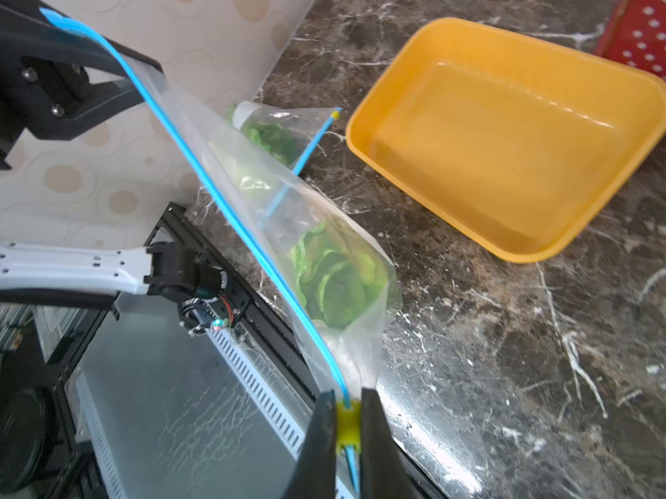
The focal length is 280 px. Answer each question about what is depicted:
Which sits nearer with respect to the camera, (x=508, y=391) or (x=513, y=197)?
(x=508, y=391)

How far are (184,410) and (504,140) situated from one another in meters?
0.73

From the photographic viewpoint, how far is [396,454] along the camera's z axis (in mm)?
66

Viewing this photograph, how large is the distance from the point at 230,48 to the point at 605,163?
0.79m

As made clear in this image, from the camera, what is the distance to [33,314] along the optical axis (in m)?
0.99

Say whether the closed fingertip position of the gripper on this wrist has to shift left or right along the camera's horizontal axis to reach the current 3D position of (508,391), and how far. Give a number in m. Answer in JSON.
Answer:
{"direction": "right", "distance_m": 0.212}

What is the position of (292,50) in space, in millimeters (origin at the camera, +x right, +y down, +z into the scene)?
(-100, -468, 705)

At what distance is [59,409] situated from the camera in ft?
2.54

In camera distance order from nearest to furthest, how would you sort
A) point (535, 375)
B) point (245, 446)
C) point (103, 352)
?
point (535, 375), point (245, 446), point (103, 352)

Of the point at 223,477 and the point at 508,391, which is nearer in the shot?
the point at 508,391

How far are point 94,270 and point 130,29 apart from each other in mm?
455

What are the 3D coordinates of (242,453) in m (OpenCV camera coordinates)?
(-0.150, 0.321, 0.482)

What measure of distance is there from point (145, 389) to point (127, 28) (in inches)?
27.22

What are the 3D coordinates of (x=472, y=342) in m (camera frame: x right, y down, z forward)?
(0.188, 0.116, 0.366)

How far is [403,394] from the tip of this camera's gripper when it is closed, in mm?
341

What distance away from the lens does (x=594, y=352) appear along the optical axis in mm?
305

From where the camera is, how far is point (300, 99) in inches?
25.43

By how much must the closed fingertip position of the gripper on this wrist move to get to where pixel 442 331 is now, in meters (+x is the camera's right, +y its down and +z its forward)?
(0.149, 0.058, 0.291)

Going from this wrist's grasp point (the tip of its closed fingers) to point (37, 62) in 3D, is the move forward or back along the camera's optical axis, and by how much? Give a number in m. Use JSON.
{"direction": "forward", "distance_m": 0.073}

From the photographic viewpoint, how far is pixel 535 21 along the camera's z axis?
1.422ft

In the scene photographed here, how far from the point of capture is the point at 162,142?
69.8 cm

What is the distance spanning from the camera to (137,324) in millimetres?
707

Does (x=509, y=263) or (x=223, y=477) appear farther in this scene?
(x=223, y=477)

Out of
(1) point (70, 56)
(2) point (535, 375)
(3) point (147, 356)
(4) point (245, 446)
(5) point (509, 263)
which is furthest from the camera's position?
(3) point (147, 356)

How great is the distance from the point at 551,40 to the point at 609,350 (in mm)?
427

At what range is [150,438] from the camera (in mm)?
591

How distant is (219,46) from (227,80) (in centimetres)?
6.9
